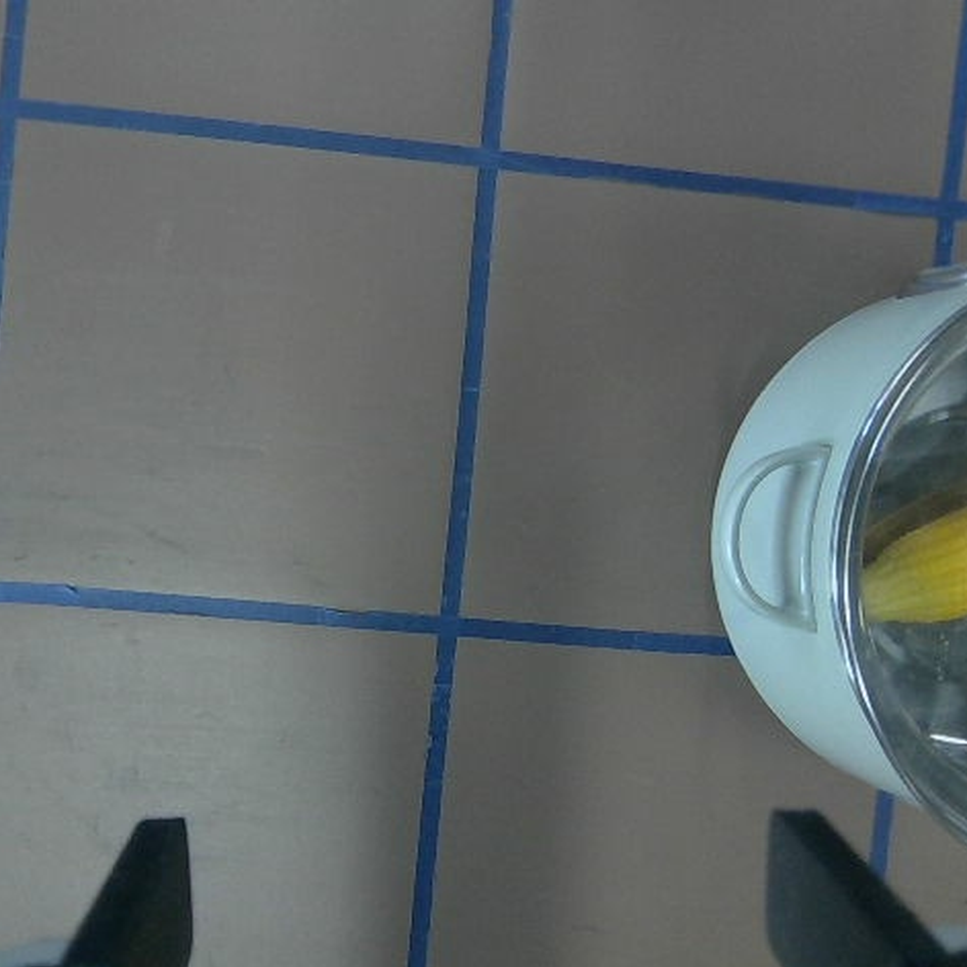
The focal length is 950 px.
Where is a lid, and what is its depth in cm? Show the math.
Pixel: (939, 568)
Opposite edges: (940, 271), (940, 820)
Span in the image = 820 - 271 = 549 px
Actual span ≈ 22.5 cm
Distance from the camera = focal length × actual span / span in the image = 950 × 22.5 / 549 = 38.9 cm
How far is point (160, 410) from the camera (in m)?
0.472
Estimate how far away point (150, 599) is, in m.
0.474
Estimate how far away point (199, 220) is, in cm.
47.2
